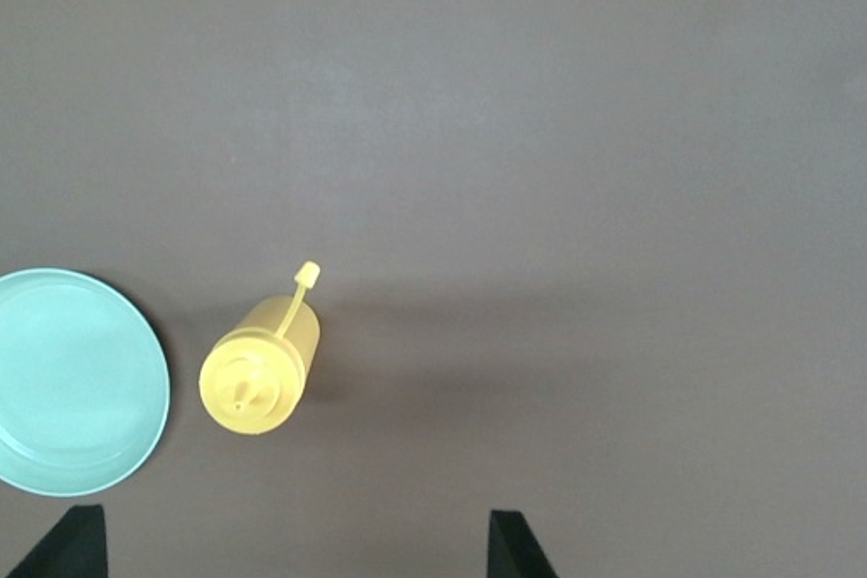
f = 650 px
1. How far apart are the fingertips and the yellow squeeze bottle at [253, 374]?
Approximately 228 millimetres.
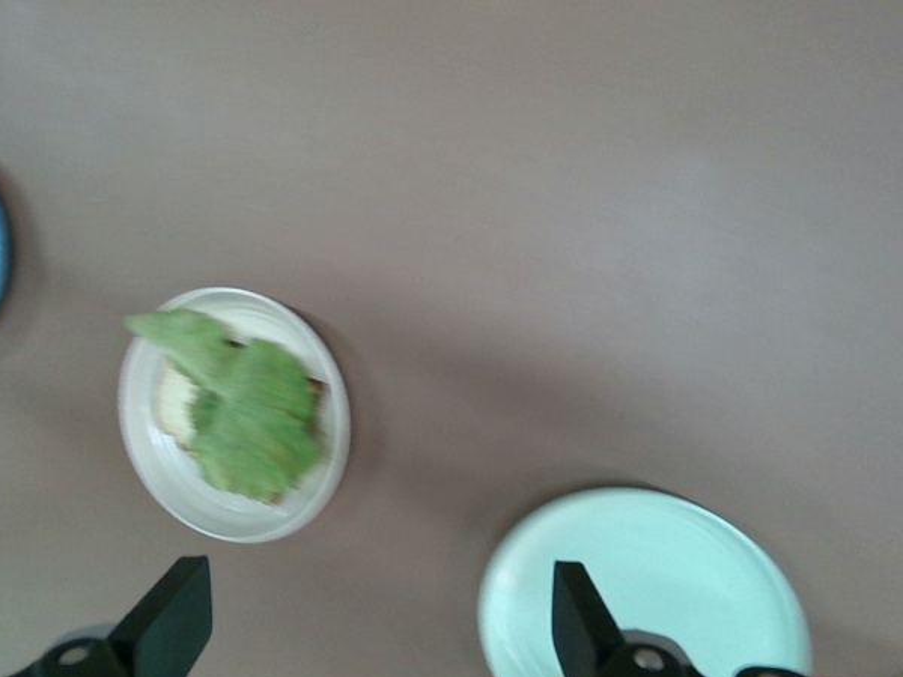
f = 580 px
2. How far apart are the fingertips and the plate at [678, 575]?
Approximately 294 millimetres.
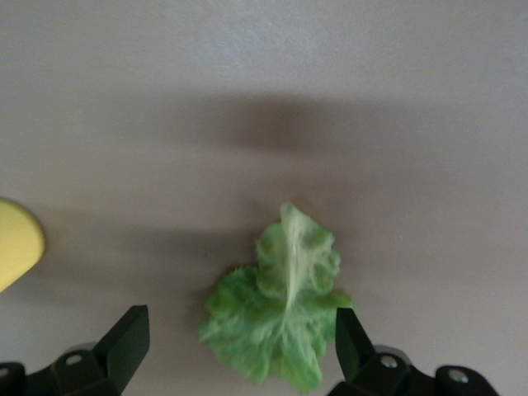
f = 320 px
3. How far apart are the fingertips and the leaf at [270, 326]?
Approximately 89 millimetres.
